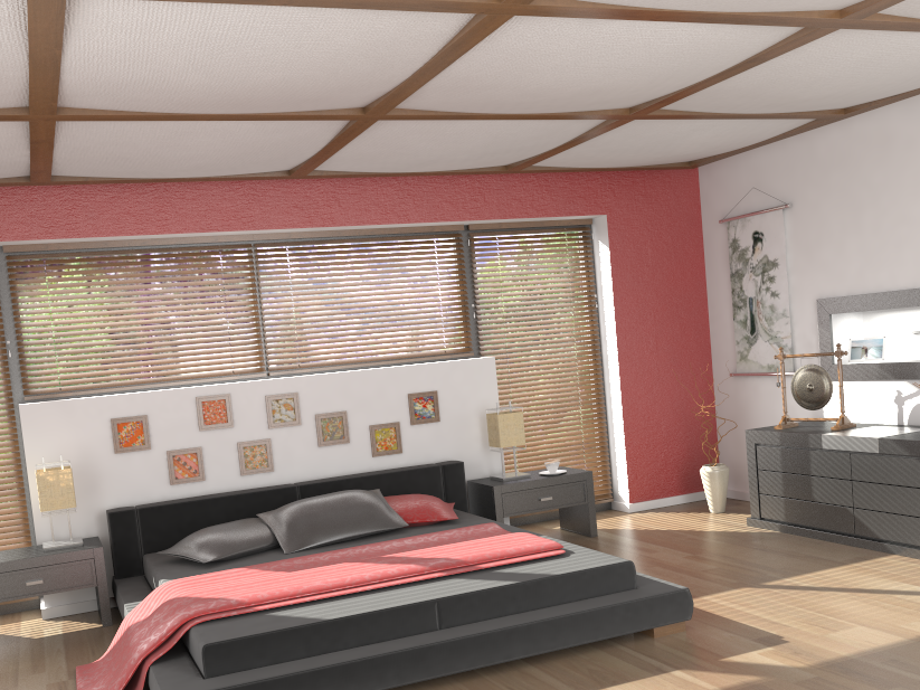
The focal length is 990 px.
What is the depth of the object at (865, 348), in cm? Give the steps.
Endpoints: (850, 349), (883, 349)
Physical span: about 20.4 cm
Span in pixels = 883 - 850 = 33 px
Depth = focal length * physical span / span in pixels = 990 * 20.4 / 33 = 612.0 cm
